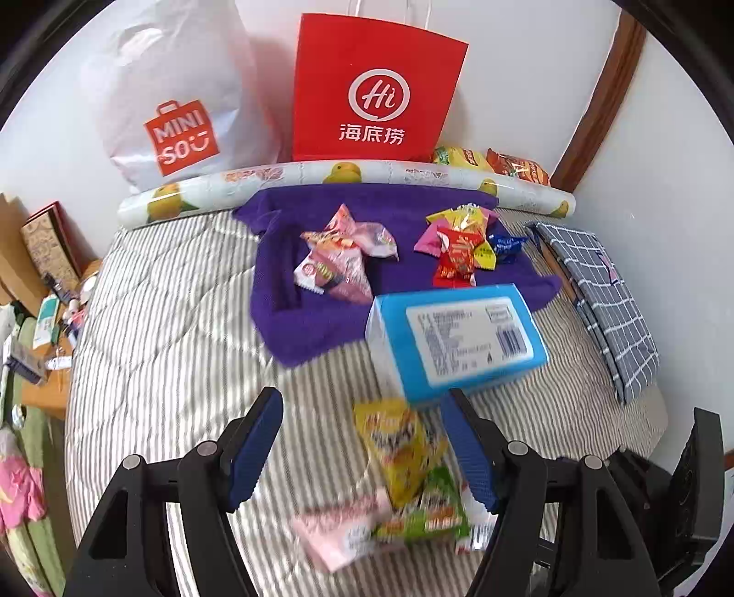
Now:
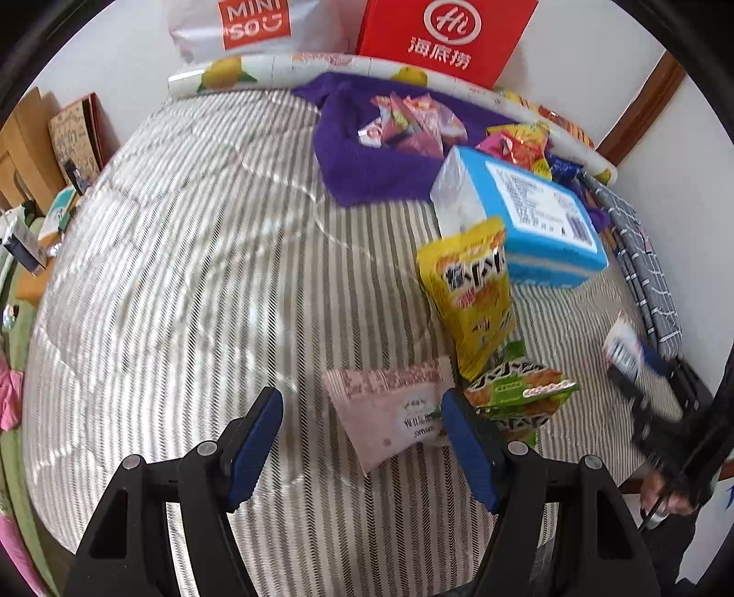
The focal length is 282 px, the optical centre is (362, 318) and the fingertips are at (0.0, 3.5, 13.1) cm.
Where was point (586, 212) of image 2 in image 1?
[524, 305]
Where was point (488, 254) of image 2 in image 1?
[399, 427]
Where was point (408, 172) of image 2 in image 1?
[340, 324]
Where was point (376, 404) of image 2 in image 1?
[328, 537]
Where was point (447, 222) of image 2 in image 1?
[379, 369]
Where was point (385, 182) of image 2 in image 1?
[320, 339]
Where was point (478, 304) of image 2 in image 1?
[397, 462]
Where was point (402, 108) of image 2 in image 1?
[323, 261]
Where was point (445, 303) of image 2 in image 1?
[375, 455]
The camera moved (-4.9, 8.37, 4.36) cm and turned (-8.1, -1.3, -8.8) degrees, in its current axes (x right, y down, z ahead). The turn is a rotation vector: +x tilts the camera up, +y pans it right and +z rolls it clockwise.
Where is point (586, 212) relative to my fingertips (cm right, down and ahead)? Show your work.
Match in image 1: (524, 305)
Lens distortion: too large to triangulate
Depth ≈ 19.7 cm
Right of the camera ≈ 22.0 cm
Down from the camera ≈ -10.3 cm
From the fingertips = (right, down, depth) - fingertips = (22.0, -10.3, 19.7) - (0.0, 3.5, 13.1) = (22.0, -13.8, 6.6) cm
Is that point where the fingertips would close? no
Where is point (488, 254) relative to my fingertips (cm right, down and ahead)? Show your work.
Match in image 1: (399, 427)
Lens distortion: too large to triangulate
Depth ≈ 13.7 cm
Right of the camera ≈ 6.7 cm
Down from the camera ≈ -3.4 cm
From the fingertips = (right, down, depth) - fingertips = (6.7, -3.4, 13.7) - (0.0, 3.5, 13.1) = (6.7, -6.9, 0.6) cm
Is that point where the fingertips would close? no
